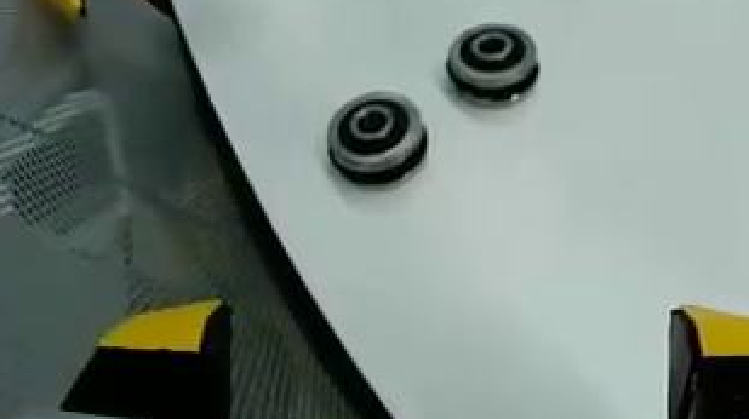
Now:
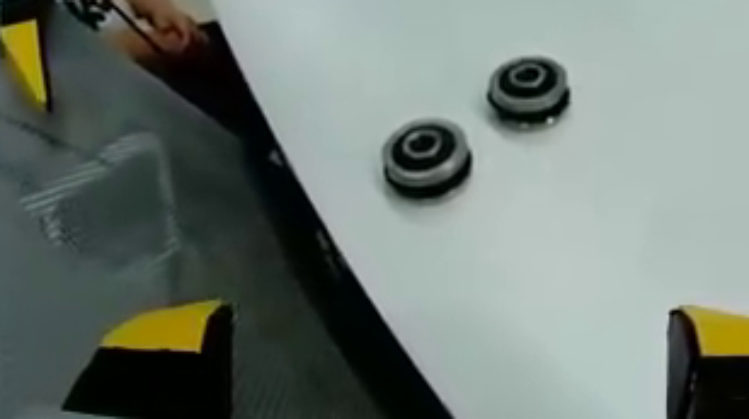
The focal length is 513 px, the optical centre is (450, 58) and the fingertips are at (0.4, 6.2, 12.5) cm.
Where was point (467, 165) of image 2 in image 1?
[422, 146]
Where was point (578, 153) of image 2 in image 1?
[544, 134]
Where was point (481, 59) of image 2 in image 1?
[440, 28]
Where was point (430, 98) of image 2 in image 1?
[382, 69]
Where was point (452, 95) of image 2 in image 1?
[407, 66]
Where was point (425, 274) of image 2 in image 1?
[379, 266]
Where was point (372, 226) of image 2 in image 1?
[317, 214]
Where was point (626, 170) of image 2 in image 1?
[598, 156]
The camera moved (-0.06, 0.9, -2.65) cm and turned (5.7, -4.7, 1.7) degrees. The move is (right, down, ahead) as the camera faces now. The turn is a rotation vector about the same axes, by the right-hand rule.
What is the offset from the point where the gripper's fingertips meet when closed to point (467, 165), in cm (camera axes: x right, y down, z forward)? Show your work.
In image 1: (422, 146)
Lens distortion: small
Corrected for the turn = (422, 146) rotated by (-5.7, 4.7, -1.7) degrees = (467, 200)
Disparity in y = 200 − 165 = 35 px
Pixels from centre = 200 − 58 = 142 px
Depth = (focal length × move down − pixels from centre × move ahead) / disparity = (513 × 0.9 − 142 × (-2.65)) / 35 = (461.7 − (-376.3)) / 35 = 838 / 35 = 23.9 cm
Right of the camera = (x − centre x) × depth / focal length = (467 − 450) × 23.9 / 513 = 0.8 cm
Down from the camera = (y − centre y) × depth / focal length = (165 − 58) × 23.9 / 513 = 5.0 cm
From the fingertips = (right, down, depth) − fingertips = (0.8, 5.0, 23.9) − (0.4, 6.2, 12.5) = (0.4, -1.2, 11.4) cm
Between the fingers? no
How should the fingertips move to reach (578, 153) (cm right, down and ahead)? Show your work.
In image 1: (544, 134)
Lens distortion: small
Corrected for the turn = (544, 134) rotated by (-5.7, 4.7, -1.7) degrees = (594, 186)
Disparity in y = 186 − 153 = 33 px
Pixels from centre = 186 − 58 = 128 px
Depth = (focal length × move down − pixels from centre × move ahead) / disparity = (513 × 0.9 − 128 × (-2.65)) / 33 = (461.7 − (-339.2)) / 33 = 800.9 / 33 = 24.3 cm
Right of the camera ≈ 6.3 cm
Down from the camera ≈ 4.7 cm
From the fingertips = (right, down, depth) − fingertips = (6.3, 4.7, 24.3) − (0.4, 6.2, 12.5) = (5.9, -1.5, 11.8) cm
Between the fingers? no
